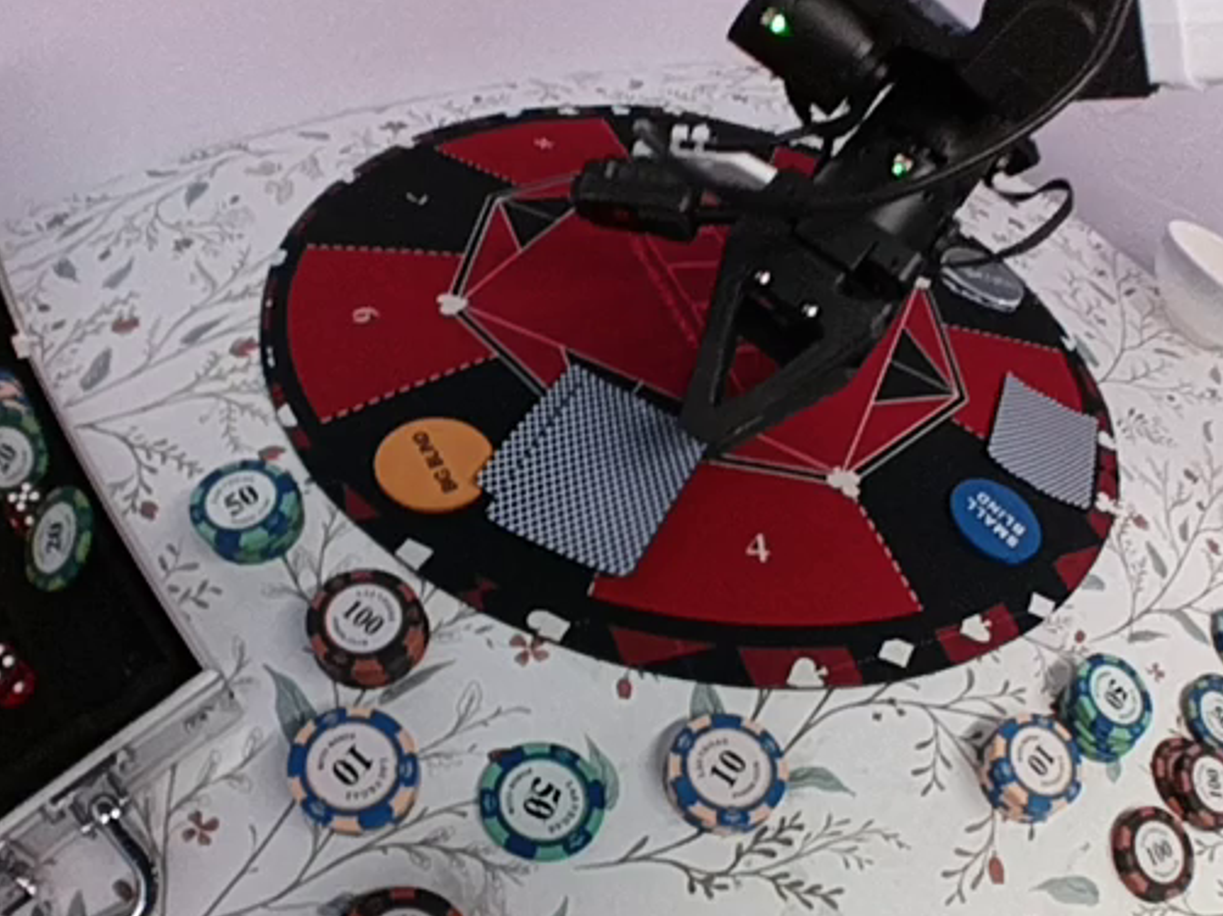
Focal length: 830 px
Q: Sweeping your eyes across this photo in one direction, from which side, left or right, should you start so that the orange button near (429,461) is seen before the blue button near (995,517)?
A: left
Q: To move the blue button near (995,517) away from the middle of the image, do I slide it right or left?
A: right
